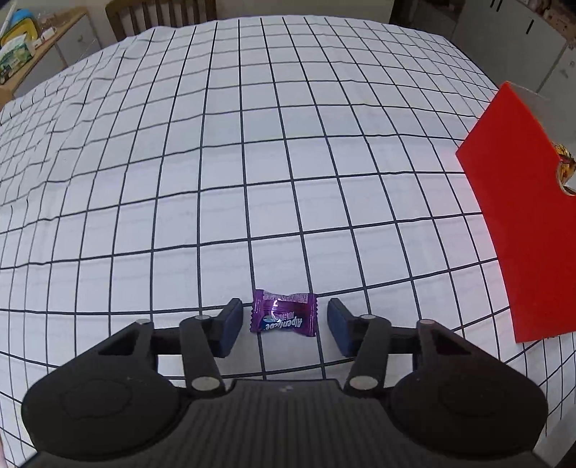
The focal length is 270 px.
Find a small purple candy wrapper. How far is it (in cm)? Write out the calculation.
Pixel: (295, 312)
Edge pixels: (252, 310), (317, 315)
Size in pixels = √((317 - 252)² + (315 - 310)²) = 65 px
Real size ≈ 4.0 cm
Distance = focal length · real size / size in pixels = 270 · 4.0 / 65 = 16.6 cm
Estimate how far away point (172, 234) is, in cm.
18.7
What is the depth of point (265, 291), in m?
0.17
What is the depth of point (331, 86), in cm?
25.9
